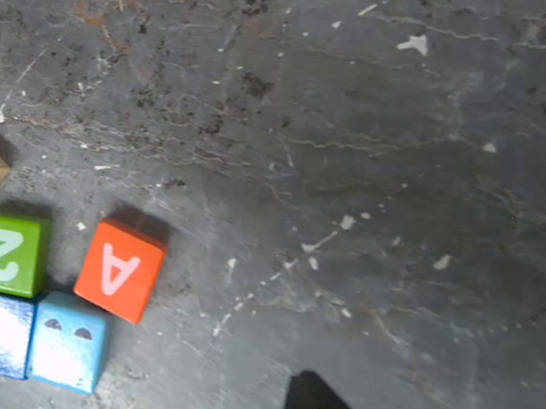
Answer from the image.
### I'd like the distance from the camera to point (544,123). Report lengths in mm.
About 217 millimeters.

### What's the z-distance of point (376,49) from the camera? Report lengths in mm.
About 206 millimeters.

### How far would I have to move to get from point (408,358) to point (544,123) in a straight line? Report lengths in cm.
About 10 centimeters.

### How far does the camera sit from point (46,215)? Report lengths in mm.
About 192 millimeters.

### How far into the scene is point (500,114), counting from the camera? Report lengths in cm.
About 21 centimeters.

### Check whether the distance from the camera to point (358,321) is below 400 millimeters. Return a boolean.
True

